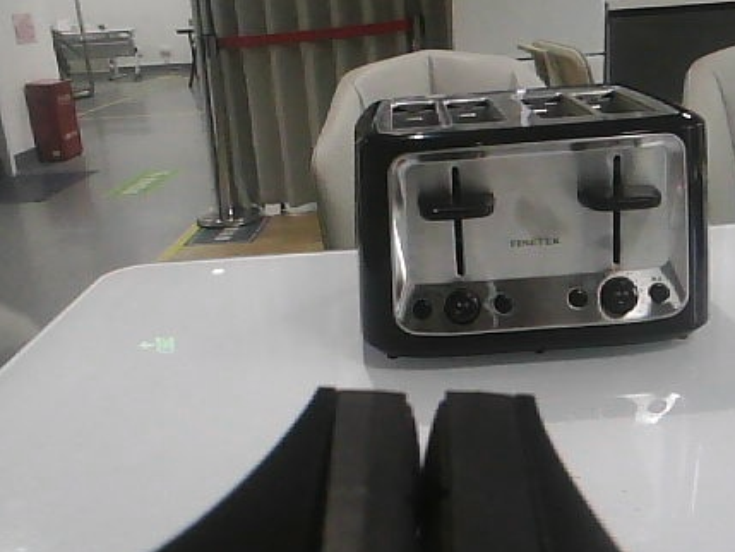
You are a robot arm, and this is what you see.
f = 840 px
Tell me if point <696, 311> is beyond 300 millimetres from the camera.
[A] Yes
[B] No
A
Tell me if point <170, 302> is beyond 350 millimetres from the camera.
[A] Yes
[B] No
A
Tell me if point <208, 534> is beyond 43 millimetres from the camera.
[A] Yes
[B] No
A
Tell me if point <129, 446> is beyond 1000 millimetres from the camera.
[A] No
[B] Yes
A
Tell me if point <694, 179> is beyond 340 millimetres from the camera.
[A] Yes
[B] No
A
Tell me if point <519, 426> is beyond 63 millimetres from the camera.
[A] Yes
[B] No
A
